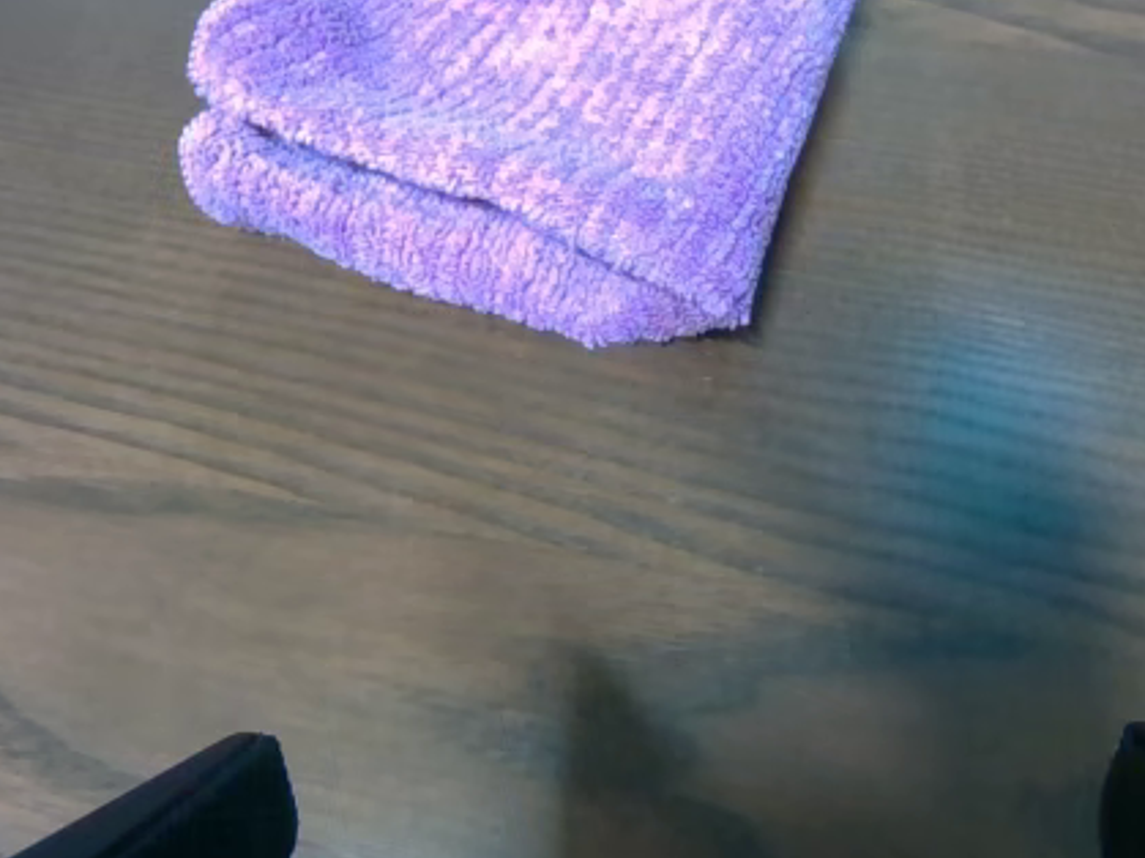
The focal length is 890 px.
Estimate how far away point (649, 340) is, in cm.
21.4
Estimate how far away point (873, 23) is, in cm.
26.4
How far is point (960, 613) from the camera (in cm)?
18.2
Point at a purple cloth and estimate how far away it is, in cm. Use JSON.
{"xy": [515, 129], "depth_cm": 21.3}
